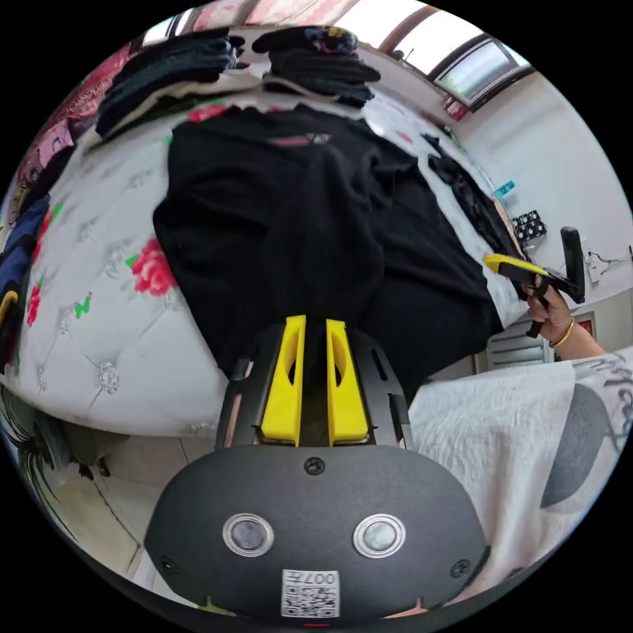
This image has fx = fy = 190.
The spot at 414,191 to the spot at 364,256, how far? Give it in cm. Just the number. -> 22.9
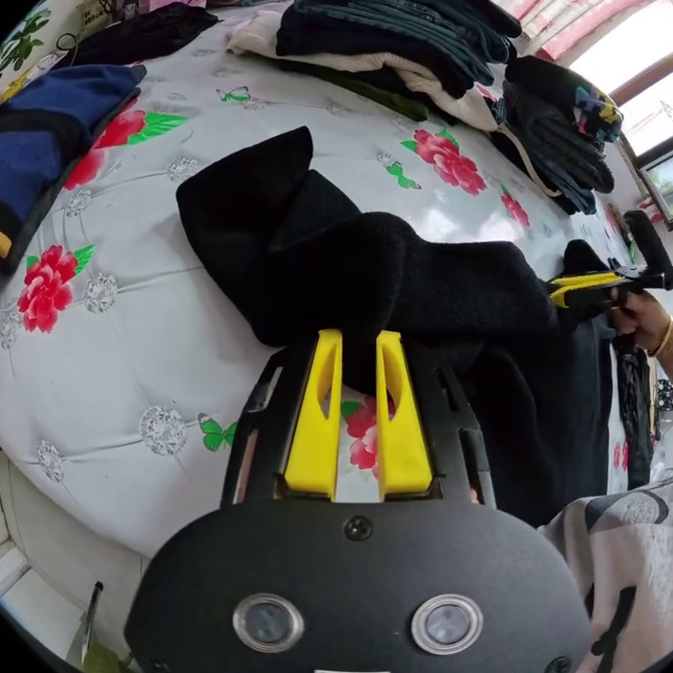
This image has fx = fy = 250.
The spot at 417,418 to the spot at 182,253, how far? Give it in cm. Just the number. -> 17.7
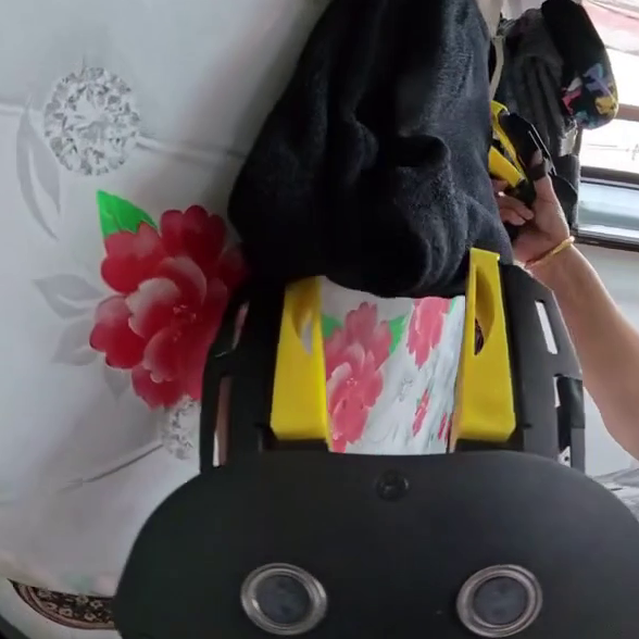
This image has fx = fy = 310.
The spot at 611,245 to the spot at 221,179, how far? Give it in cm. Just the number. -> 204.4
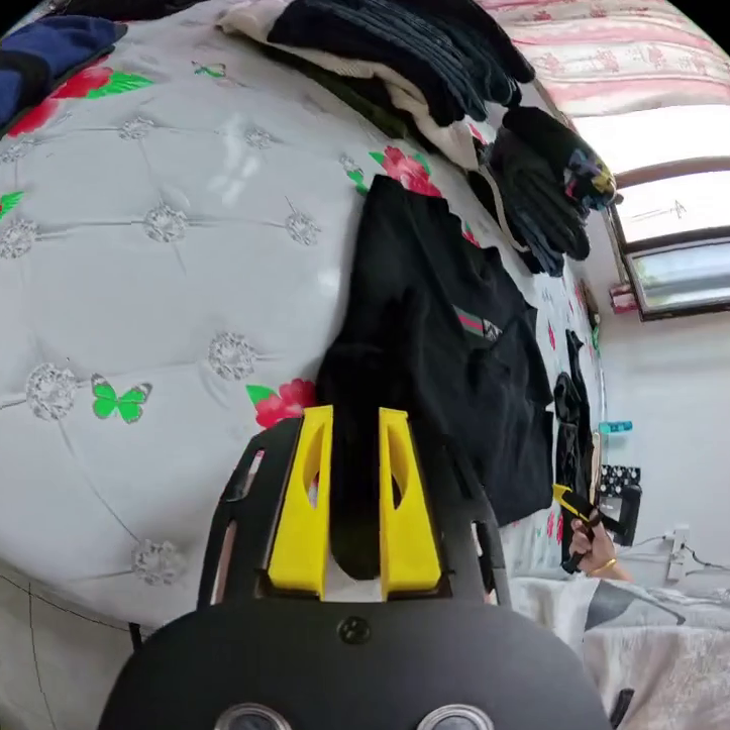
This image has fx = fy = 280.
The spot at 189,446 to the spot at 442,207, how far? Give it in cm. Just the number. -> 38.3
